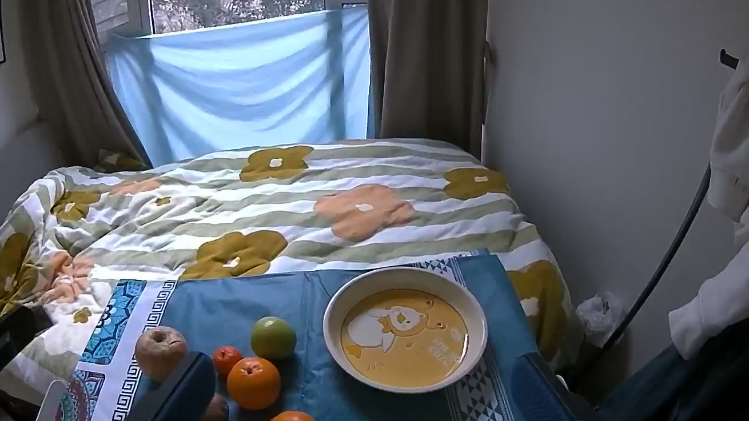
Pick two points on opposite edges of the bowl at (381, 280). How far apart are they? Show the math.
Physical size ≈ 19.8 cm
Opposite edges: (323, 330), (486, 330)
Apparent size = 486 - 323 = 163 px
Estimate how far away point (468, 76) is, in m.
1.35
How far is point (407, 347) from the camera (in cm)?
41.9
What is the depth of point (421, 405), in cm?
36.0
